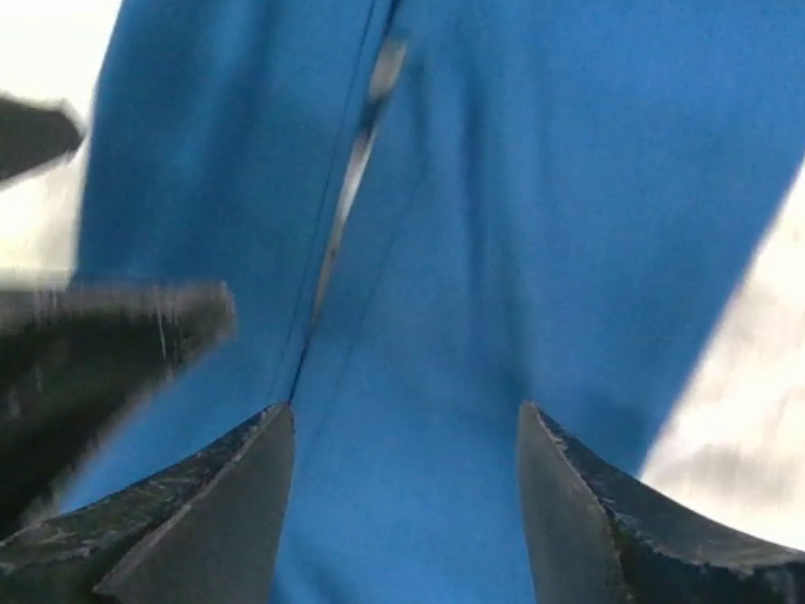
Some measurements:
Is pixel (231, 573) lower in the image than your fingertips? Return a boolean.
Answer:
True.
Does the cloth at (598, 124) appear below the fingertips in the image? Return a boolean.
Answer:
False.
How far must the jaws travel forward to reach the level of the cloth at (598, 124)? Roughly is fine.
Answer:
Around 3 inches to go.
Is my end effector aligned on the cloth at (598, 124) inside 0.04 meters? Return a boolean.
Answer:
False
